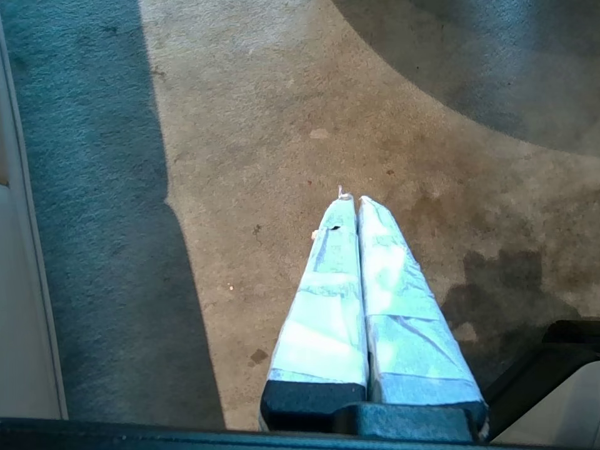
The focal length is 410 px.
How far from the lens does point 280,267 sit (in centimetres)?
61.3

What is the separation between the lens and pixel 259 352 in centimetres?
60.4

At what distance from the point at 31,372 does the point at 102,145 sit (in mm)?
360

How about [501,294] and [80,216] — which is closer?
[501,294]

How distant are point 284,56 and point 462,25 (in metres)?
0.283

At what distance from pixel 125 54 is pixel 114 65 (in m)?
0.026

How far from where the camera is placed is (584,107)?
1.965ft

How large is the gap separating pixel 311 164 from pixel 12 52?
524mm

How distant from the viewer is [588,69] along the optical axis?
60.4cm

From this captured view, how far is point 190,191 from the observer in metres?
0.635

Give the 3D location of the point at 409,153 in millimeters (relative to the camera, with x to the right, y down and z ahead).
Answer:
(167, -109, 614)

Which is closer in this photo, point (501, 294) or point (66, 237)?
point (501, 294)

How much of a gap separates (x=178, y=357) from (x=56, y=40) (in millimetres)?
546

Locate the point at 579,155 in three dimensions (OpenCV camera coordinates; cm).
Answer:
(42.5, -10.6, 59.3)

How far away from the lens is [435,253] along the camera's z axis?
597 millimetres

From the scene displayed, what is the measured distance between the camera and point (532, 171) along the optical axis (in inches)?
23.49

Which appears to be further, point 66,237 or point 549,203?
point 66,237

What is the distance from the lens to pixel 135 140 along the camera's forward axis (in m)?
0.648

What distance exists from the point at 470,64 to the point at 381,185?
238mm

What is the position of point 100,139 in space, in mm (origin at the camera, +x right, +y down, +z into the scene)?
(-315, -136, 653)

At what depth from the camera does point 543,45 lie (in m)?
0.613
